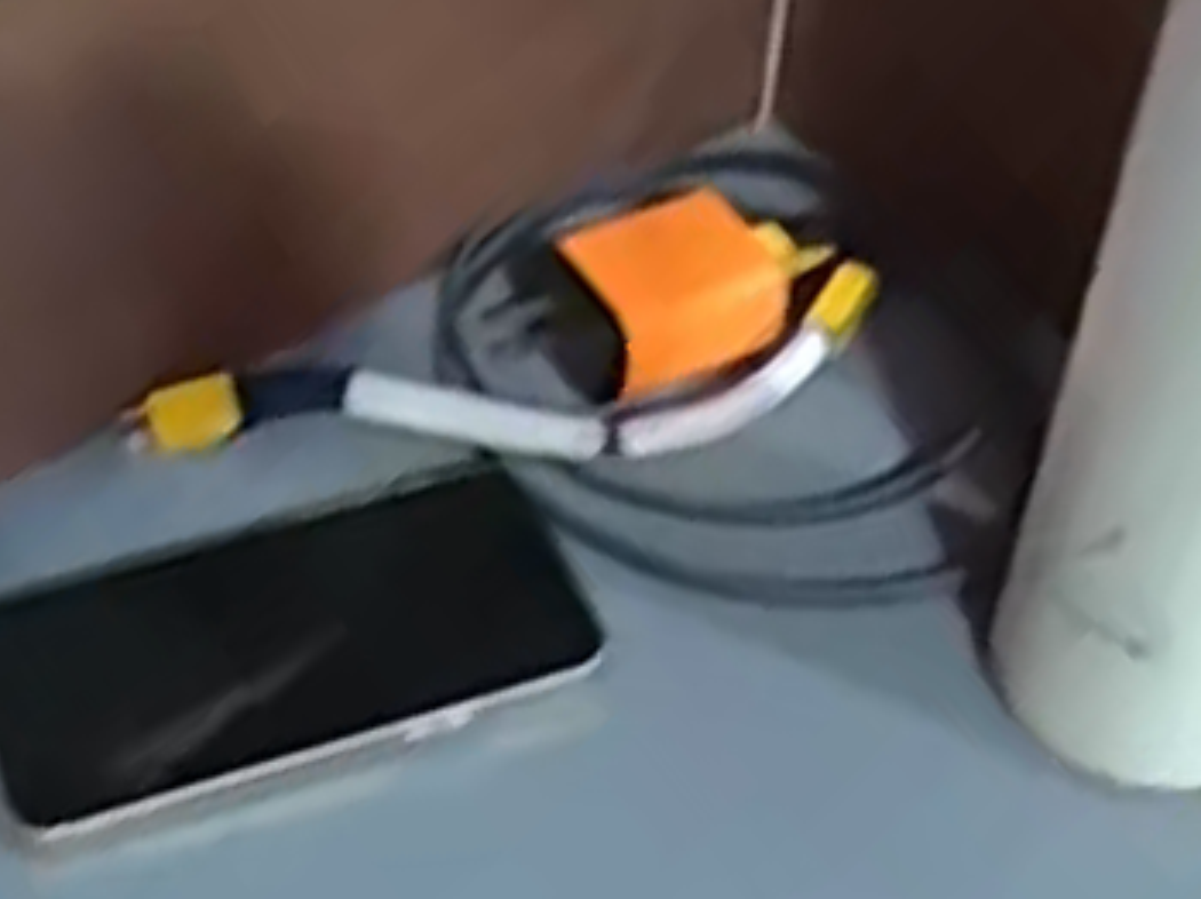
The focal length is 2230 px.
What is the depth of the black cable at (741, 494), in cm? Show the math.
Edge pixels: (431, 371), (990, 371)
Actual size ≈ 15.0 cm
Apparent size = 990 - 431 = 559 px
Distance from the camera = focal length * actual size / apparent size = 2230 * 15.0 / 559 = 59.8 cm
